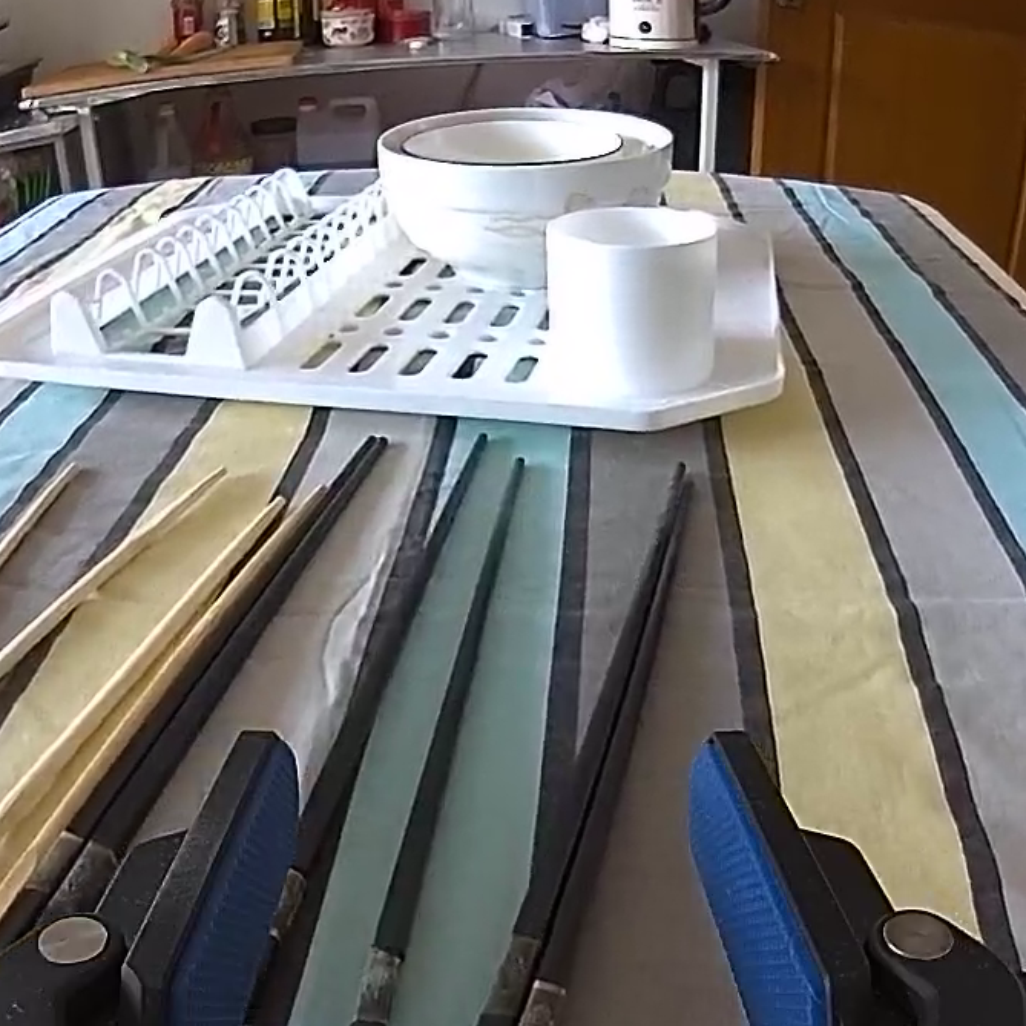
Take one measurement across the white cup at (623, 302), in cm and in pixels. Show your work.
Real span ≈ 6.3 cm
Opposite edges: (549, 302), (713, 302)
Span in pixels = 713 − 549 = 164 px
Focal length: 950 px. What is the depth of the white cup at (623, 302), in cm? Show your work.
Distance = focal length × real span ÷ span in pixels = 950 × 6.3 ÷ 164 = 36.5 cm
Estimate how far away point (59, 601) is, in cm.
27.2
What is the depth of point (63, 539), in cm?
30.7
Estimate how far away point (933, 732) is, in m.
0.228
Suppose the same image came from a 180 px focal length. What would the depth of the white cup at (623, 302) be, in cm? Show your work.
Distance = focal length × real span ÷ span in pixels = 180 × 6.3 ÷ 164 = 6.9 cm
